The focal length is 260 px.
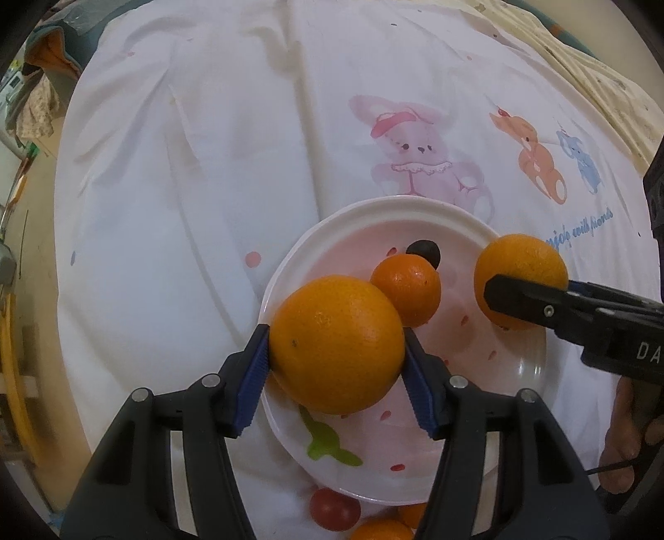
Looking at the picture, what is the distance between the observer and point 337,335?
9.1cm

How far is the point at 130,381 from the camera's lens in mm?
104

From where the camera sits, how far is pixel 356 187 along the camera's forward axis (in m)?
0.179

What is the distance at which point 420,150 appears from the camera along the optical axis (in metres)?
0.197

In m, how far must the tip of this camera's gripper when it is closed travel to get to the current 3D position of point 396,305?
0.037

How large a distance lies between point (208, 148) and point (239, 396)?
17.6 cm

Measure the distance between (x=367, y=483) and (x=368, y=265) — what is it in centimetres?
13.7

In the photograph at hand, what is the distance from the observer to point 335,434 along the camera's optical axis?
0.124 meters

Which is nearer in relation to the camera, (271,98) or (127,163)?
(127,163)

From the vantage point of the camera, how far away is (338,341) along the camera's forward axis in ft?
0.296

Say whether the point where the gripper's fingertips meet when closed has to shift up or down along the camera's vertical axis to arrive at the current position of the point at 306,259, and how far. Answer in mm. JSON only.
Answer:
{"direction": "up", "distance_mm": 39}

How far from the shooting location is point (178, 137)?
163 millimetres

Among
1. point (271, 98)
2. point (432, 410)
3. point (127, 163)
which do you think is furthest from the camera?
point (271, 98)

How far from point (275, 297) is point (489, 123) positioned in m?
0.286

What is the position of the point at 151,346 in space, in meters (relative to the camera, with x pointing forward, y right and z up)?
(0.116, -0.105, -0.046)

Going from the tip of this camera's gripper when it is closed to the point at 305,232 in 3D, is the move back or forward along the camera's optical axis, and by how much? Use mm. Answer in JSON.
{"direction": "forward", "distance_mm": 21}

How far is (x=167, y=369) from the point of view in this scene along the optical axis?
11.5 cm

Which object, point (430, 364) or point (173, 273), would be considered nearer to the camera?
point (430, 364)

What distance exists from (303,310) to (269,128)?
15.5 centimetres

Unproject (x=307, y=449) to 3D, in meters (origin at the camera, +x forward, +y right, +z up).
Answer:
(0.108, -0.013, -0.094)

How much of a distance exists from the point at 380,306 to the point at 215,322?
94mm

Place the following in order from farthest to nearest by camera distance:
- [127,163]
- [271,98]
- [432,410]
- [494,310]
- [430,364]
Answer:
[271,98] → [127,163] → [494,310] → [430,364] → [432,410]

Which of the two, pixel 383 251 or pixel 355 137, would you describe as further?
pixel 355 137

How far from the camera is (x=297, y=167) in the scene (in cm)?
17.4

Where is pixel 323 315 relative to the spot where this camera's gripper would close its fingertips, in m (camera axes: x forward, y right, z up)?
(-0.036, -0.004, 0.017)

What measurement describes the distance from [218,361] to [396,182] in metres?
0.175

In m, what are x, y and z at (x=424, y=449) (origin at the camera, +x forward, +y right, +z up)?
(0.127, 0.059, -0.117)
